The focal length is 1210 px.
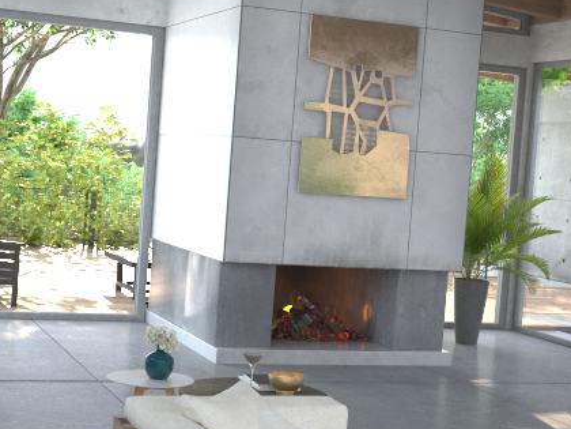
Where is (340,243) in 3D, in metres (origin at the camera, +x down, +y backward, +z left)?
(0.22, -9.38, -0.43)

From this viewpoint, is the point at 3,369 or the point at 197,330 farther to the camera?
the point at 197,330

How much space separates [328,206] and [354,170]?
0.34 meters

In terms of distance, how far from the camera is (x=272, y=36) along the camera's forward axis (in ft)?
29.7

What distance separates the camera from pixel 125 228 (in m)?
11.0

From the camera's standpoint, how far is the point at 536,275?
39.6 feet

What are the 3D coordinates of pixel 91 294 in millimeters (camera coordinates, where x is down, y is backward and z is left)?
(725, -10883, 1751)

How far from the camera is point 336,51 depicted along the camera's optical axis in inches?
362

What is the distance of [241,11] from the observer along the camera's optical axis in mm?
8955

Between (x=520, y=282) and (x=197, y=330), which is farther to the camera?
(x=520, y=282)

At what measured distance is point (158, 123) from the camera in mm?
10978

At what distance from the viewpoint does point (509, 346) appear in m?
11.2

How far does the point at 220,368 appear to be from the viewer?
888 cm

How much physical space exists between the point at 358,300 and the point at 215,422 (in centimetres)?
577

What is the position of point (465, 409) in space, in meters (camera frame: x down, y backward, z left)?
(1.30, -8.03, -1.20)

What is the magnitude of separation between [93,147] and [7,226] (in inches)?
40.5

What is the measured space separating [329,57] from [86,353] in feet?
9.51

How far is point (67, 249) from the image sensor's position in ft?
35.3

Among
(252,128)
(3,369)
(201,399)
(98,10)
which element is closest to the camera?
(201,399)

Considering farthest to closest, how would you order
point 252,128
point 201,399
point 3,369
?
point 252,128 > point 3,369 > point 201,399

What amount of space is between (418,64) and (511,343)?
127 inches

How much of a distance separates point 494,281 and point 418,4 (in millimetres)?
3878

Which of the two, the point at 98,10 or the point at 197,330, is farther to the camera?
the point at 98,10
